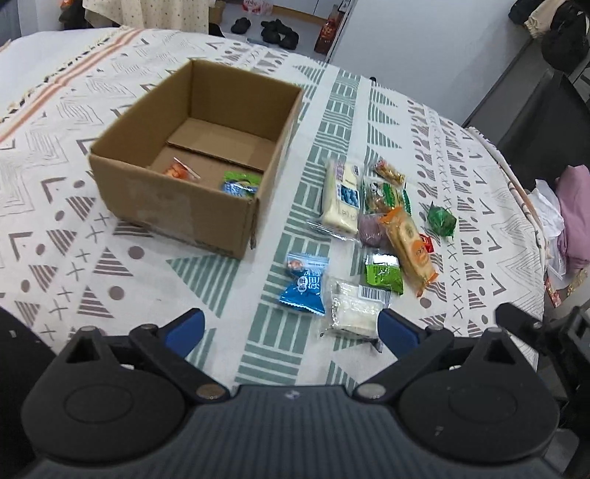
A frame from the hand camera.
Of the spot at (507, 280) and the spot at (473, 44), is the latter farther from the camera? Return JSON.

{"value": true}

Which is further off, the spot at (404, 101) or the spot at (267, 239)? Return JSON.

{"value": "spot at (404, 101)"}

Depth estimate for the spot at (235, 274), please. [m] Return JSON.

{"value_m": 0.265}

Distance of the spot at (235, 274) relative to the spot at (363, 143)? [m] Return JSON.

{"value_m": 0.304}

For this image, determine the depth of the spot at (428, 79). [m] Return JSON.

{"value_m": 1.236}

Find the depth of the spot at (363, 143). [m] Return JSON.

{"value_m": 0.420}

